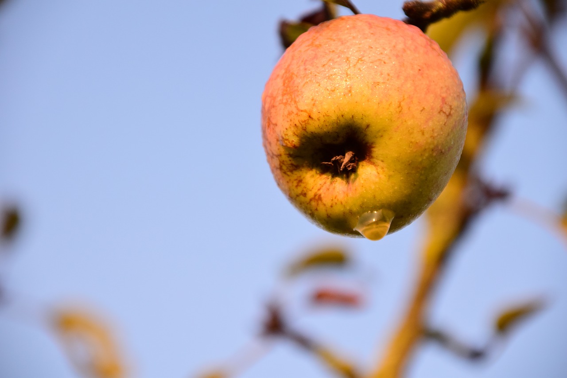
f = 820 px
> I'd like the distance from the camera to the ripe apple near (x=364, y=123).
Its depth is about 26.7 cm.
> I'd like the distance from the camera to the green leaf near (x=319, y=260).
Its depth is about 45.4 cm.
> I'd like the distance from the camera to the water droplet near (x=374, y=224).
Its depth is about 26.7 cm.
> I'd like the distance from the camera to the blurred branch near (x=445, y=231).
Its depth is about 42.7 cm.
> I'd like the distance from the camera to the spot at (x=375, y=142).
Its depth is about 26.9 cm.
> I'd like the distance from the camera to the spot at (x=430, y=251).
Its depth is about 42.7 cm.
